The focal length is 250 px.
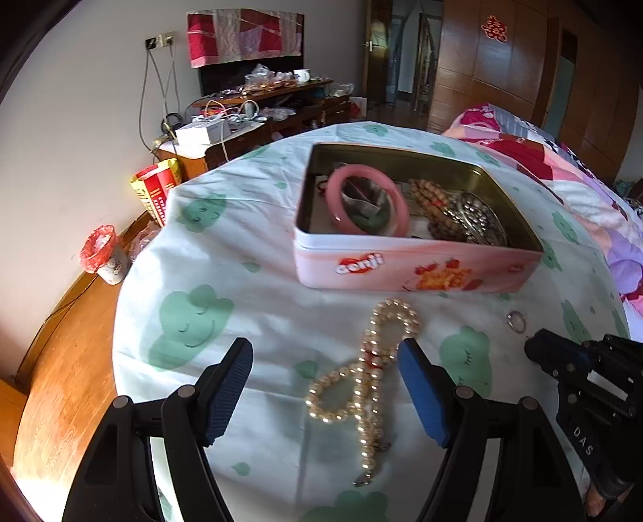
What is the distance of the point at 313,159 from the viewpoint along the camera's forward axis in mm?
232

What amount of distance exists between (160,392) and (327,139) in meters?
0.356

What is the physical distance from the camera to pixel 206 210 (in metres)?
0.203

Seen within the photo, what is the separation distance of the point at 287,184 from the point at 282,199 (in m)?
0.028

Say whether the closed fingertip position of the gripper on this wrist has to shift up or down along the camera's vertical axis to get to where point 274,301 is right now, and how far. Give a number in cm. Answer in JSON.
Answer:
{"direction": "up", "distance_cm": 1.9}

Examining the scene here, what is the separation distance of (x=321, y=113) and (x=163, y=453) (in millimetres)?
1794

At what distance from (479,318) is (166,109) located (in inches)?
58.16

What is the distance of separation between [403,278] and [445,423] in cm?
10.8

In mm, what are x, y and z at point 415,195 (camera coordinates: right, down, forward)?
(89, -80, 222)

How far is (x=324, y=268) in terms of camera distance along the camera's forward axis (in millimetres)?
153

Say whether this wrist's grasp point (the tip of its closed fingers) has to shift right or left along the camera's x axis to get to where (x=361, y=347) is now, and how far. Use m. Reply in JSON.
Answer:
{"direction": "right", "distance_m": 0.022}

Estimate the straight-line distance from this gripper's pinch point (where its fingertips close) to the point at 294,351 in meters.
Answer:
0.018

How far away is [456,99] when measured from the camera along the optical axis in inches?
76.88

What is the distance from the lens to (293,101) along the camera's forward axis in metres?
1.338

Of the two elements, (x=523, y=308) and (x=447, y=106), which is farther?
(x=447, y=106)

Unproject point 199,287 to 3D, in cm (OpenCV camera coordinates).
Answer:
(-8.1, 0.7, 14.6)

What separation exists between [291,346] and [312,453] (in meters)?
0.060

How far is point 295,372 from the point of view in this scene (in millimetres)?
123

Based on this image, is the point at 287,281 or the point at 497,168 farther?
the point at 497,168

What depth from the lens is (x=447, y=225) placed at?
187 mm

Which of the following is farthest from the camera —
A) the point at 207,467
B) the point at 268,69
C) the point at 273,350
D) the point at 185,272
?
the point at 268,69

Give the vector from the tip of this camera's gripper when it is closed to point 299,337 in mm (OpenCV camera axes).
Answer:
(-14, 0, 8)

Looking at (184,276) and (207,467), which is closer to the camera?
(207,467)

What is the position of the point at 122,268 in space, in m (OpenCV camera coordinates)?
(-0.941, -0.040, 0.871)

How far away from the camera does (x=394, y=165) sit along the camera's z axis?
0.242m

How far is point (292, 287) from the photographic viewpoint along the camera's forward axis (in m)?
0.165

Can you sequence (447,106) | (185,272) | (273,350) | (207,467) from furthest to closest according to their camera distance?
1. (447,106)
2. (185,272)
3. (273,350)
4. (207,467)
